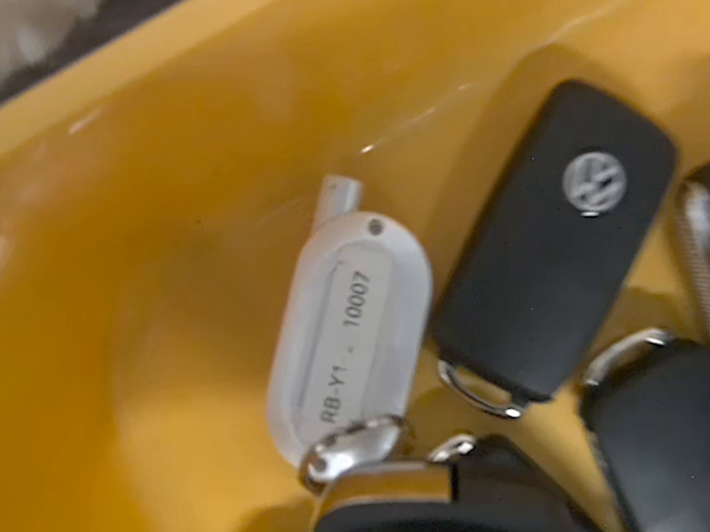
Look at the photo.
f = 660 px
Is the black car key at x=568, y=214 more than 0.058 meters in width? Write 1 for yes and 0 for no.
0
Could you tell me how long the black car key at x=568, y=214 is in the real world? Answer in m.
About 0.069 meters
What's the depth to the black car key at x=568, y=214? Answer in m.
About 0.140 meters
